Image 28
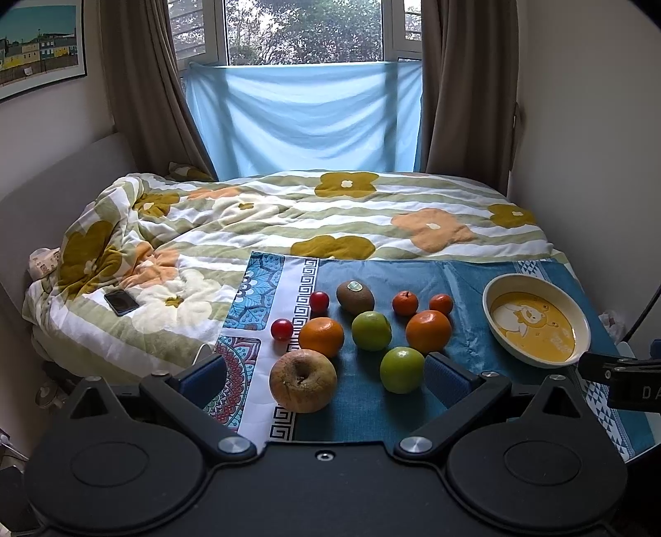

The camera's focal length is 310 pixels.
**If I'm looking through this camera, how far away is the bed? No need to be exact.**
about 1122 mm

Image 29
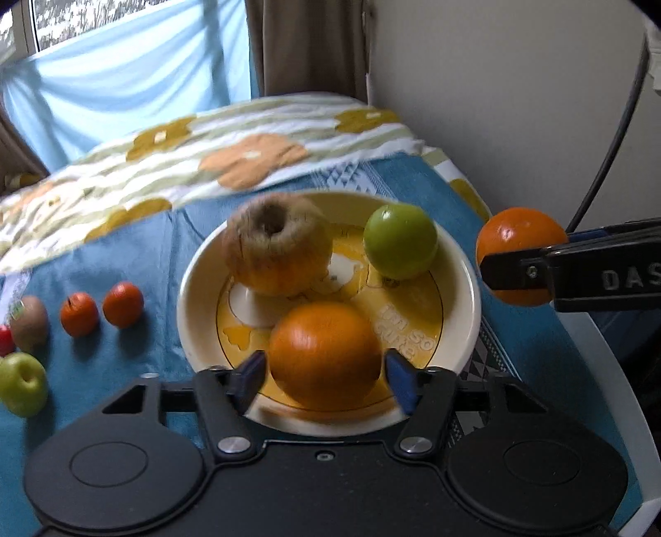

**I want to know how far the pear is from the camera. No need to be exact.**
about 180 mm

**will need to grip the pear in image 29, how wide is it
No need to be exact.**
about 67 mm

